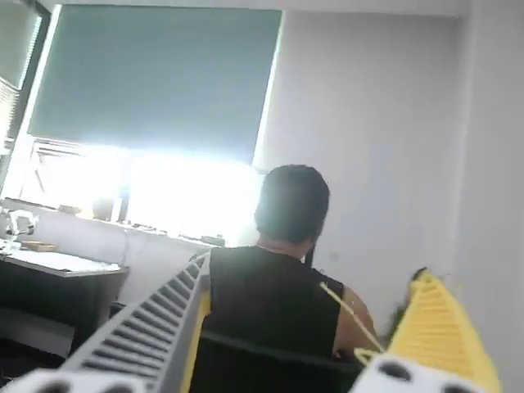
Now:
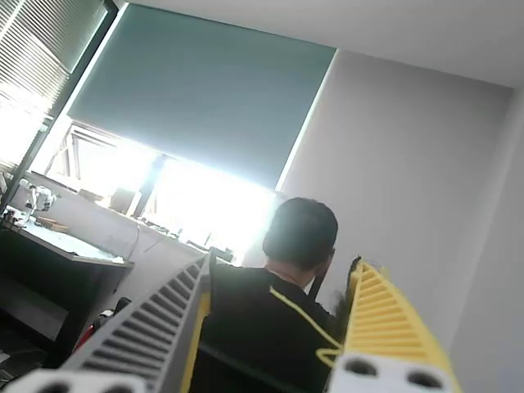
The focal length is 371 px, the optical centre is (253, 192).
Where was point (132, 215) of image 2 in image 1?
[117, 221]
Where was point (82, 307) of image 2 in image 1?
[87, 320]
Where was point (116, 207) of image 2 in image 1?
[100, 216]
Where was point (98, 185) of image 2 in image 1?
[74, 198]
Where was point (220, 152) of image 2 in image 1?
[190, 140]
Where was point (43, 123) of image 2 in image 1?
[5, 147]
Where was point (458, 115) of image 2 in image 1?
[415, 55]
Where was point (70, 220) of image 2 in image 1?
[56, 238]
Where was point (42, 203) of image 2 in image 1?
[25, 227]
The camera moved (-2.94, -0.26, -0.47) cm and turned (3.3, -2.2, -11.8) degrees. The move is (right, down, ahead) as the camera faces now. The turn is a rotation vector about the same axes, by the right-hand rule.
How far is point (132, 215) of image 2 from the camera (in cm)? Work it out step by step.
Same point in image 1: (117, 221)
Lens distortion: small
With the camera's turn undone = (117, 221) rotated by (-3.3, 2.2, 11.8) degrees = (127, 215)
Disparity in x = 127 − 132 = -5 px, too small to triangulate
Depth by eye ≈ 209.2 cm
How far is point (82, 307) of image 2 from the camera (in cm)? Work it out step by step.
Same point in image 1: (87, 320)
Lens distortion: small
With the camera's turn undone = (87, 320) rotated by (-3.3, 2.2, 11.8) degrees = (76, 306)
Disparity in x = 76 − 82 = -6 px, too small to triangulate
Depth by eye ≈ 191.0 cm
